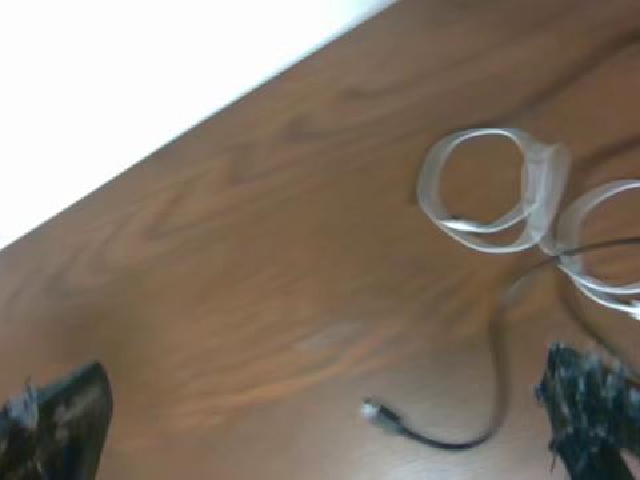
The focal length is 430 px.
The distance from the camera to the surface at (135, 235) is 57.2 cm.
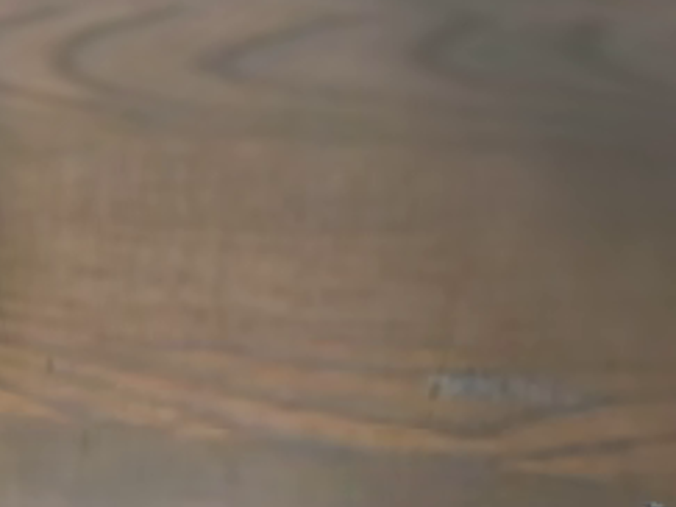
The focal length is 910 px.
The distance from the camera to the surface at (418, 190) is 57.9 cm.
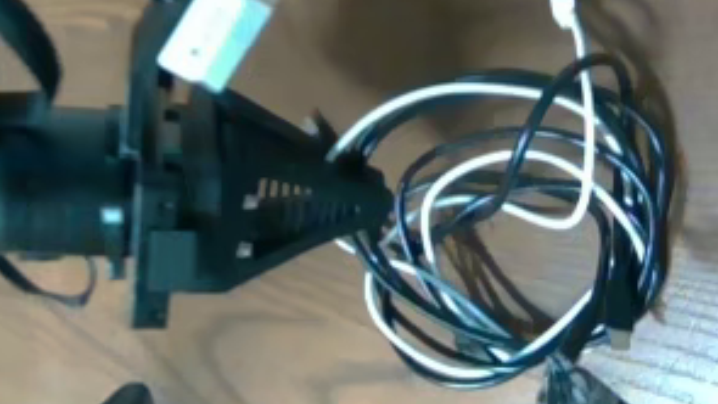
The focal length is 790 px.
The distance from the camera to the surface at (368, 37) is 40.5 cm.
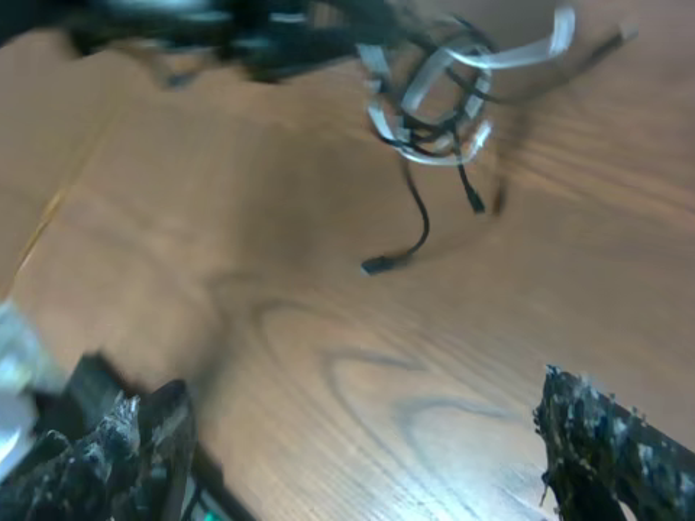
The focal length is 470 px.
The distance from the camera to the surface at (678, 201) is 33.8 cm.
